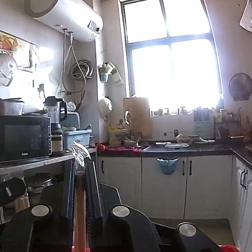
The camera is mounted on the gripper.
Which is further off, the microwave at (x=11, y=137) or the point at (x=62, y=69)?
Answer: the point at (x=62, y=69)
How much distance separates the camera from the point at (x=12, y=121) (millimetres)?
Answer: about 1057 millimetres
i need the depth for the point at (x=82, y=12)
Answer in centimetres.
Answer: about 183.1 centimetres
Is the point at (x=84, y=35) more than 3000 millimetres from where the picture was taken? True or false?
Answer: false
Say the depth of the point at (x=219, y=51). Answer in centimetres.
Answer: about 219.2 centimetres
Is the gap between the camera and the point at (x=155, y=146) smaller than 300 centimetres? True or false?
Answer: true
